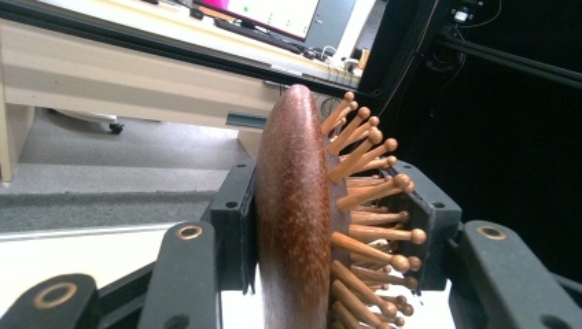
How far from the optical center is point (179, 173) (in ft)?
5.108

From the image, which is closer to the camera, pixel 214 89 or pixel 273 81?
pixel 273 81

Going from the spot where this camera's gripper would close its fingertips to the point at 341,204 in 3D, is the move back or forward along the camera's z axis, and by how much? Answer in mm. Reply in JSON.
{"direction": "back", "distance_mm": 25}

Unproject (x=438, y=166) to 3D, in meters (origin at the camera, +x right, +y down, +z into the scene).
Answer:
(0.655, 0.010, 1.327)

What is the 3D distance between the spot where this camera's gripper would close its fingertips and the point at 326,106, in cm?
155.9

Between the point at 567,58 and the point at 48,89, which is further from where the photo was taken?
the point at 48,89

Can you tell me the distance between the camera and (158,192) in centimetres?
137.2

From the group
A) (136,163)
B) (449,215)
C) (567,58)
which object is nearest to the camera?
(449,215)

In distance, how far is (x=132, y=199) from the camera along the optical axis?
1.282 metres

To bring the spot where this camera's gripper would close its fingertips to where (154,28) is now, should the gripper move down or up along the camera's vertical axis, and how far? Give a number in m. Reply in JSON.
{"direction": "up", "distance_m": 0.493}

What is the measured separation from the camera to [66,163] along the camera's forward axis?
1.323m

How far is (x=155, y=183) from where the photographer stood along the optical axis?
4.667 ft

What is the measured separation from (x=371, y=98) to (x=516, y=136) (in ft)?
1.816

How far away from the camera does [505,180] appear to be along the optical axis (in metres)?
1.085

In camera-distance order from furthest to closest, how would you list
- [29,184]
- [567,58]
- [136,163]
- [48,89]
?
[136,163] > [29,184] > [48,89] > [567,58]

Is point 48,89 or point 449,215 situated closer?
point 449,215

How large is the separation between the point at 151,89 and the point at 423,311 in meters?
1.201

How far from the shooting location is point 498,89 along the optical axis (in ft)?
3.619

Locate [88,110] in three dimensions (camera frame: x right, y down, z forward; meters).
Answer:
(-0.788, -0.209, 1.143)

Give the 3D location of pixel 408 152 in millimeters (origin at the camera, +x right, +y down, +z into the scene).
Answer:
(572, -56, 1464)

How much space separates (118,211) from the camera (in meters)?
1.196

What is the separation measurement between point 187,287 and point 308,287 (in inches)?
1.02

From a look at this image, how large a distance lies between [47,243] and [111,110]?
1.017 meters

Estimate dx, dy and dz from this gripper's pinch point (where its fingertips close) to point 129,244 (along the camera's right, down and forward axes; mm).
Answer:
(-205, 89, 242)

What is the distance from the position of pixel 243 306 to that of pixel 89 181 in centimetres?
126.9

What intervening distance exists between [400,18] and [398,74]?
0.715 feet

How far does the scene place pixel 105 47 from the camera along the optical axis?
1.041 m
